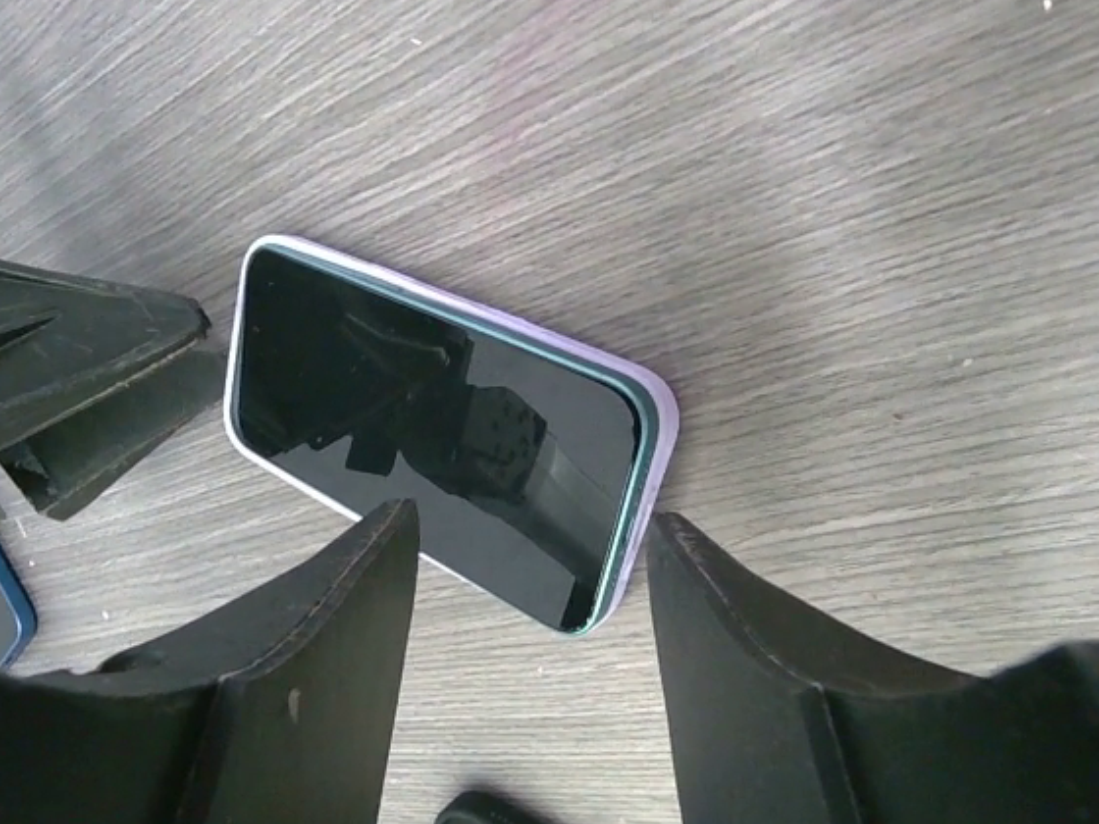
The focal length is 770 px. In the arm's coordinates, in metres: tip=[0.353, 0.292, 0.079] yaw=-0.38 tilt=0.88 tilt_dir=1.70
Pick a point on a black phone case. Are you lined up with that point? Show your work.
Black phone case: pixel (481, 809)
Where the gripper would land if lowered vertically: (626, 493)
Offset right in the picture ≈ -0.050 m
Offset up in the picture ≈ -0.106 m
Picture right, in the arm's axes = (cos(yaw), sin(yaw)) = (cos(-0.38), sin(-0.38)) = (0.929, -0.371)
Picture up, in the arm's axes = (-sin(yaw), cos(yaw)) = (0.371, 0.929)
Move = offset right × picture right + offset up × picture up = -0.050 × (0.929, -0.371) + (-0.106) × (0.371, 0.929) = (-0.086, -0.080) m
New position = tip + move = (0.353, 0.292) + (-0.086, -0.080) = (0.267, 0.212) m
Length of the move = √((-0.086)² + (-0.080)²) = 0.117 m
Lined up (within 0.02 m)? 0.117 ≥ 0.02, so no
